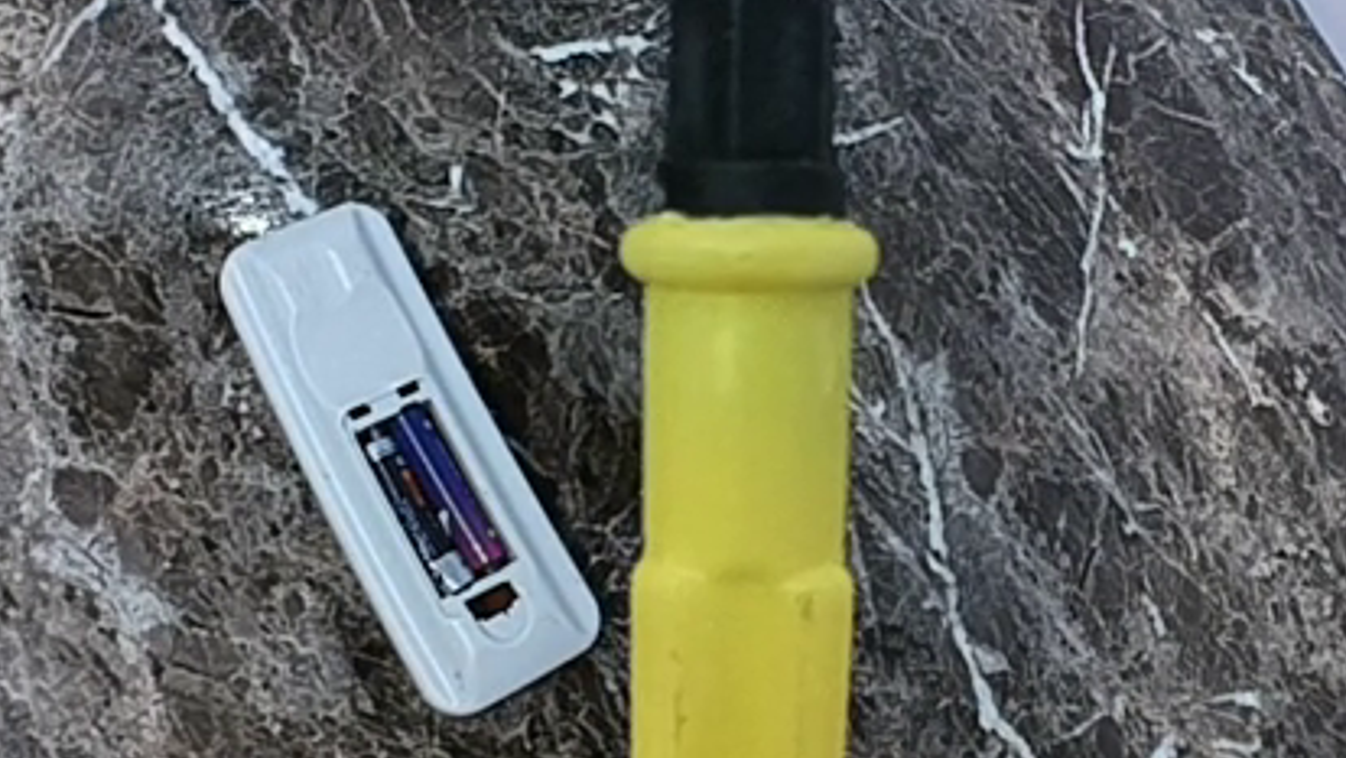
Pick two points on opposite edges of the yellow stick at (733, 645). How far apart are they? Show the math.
Physical span ~ 1.6 cm
Opposite edges: (635, 645), (850, 645)
Span in pixels = 850 - 635 = 215 px
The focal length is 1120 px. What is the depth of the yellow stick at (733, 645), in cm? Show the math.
Distance from the camera = focal length * physical span / span in pixels = 1120 * 1.6 / 215 = 8.3 cm
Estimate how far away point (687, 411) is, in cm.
7.8
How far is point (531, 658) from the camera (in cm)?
25.3
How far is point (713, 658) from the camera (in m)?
0.08
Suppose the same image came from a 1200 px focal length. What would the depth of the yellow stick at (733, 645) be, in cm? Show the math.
Distance from the camera = focal length * physical span / span in pixels = 1200 * 1.6 / 215 = 8.9 cm
